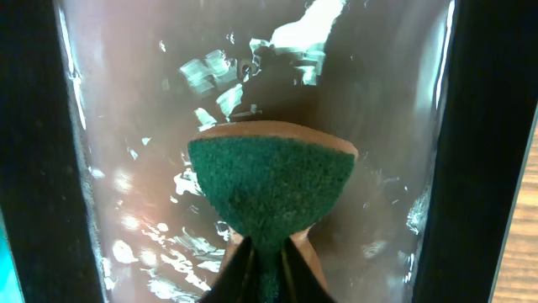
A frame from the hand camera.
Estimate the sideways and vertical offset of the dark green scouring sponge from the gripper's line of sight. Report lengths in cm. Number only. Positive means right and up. (+0.2, +3.4)
